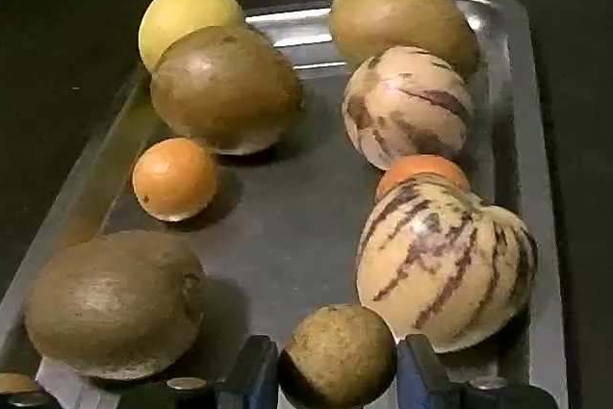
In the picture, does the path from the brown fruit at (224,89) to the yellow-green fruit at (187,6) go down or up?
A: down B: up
B
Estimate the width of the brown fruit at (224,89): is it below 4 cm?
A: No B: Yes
A
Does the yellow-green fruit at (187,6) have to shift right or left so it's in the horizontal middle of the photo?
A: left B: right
B
